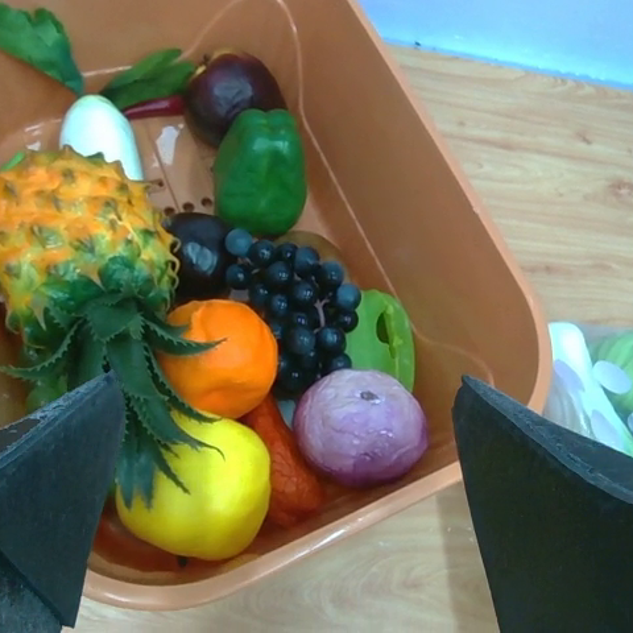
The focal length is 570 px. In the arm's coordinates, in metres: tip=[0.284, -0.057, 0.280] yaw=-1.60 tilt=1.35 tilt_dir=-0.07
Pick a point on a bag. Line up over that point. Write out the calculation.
Bag: at (631, 396)
Going straight down, the gripper lands at: (233, 480)
Error right in the image ~ 0.265 m
Error up in the image ~ 0.073 m
Image right, in the arm's axes = (cos(yaw), sin(yaw)) = (cos(-1.60), sin(-1.60)) = (-0.029, -1.000)
Image up, in the arm's axes = (-sin(yaw), cos(yaw)) = (1.000, -0.029)
Move = error right * image right + error up * image up = 0.265 * (-0.029, -1.000) + 0.073 * (1.000, -0.029) = (0.065, -0.267) m
New position = tip + move = (0.284, -0.057) + (0.065, -0.267) = (0.349, -0.324) m
Length of the move = sqrt(0.065**2 + (-0.267)**2) = 0.275 m
Lined up to begin with (within 0.02 m)? 0.275 >= 0.02, so no
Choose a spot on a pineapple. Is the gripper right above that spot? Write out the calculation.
Pineapple: at (71, 240)
Going straight down, the gripper lands at: (233, 480)
Error right in the image ~ -0.084 m
Error up in the image ~ 0.099 m
Image right, in the arm's axes = (cos(yaw), sin(yaw)) = (cos(-1.60), sin(-1.60)) = (-0.029, -1.000)
Image up, in the arm's axes = (-sin(yaw), cos(yaw)) = (1.000, -0.029)
Move = error right * image right + error up * image up = -0.084 * (-0.029, -1.000) + 0.099 * (1.000, -0.029) = (0.101, 0.081) m
New position = tip + move = (0.284, -0.057) + (0.101, 0.081) = (0.385, 0.024) m
Length of the move = sqrt(0.101**2 + 0.081**2) = 0.129 m
Lined up (within 0.02 m)? 0.129 >= 0.02, so no
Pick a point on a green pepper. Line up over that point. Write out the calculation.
Green pepper: at (261, 164)
Going straight down, the gripper lands at: (233, 480)
Error right in the image ~ 0.011 m
Error up in the image ~ 0.219 m
Image right, in the arm's axes = (cos(yaw), sin(yaw)) = (cos(-1.60), sin(-1.60)) = (-0.029, -1.000)
Image up, in the arm's axes = (-sin(yaw), cos(yaw)) = (1.000, -0.029)
Move = error right * image right + error up * image up = 0.011 * (-0.029, -1.000) + 0.219 * (1.000, -0.029) = (0.219, -0.017) m
New position = tip + move = (0.284, -0.057) + (0.219, -0.017) = (0.503, -0.074) m
Length of the move = sqrt(0.219**2 + (-0.017)**2) = 0.220 m
Lined up to begin with (within 0.02 m)? 0.220 >= 0.02, so no
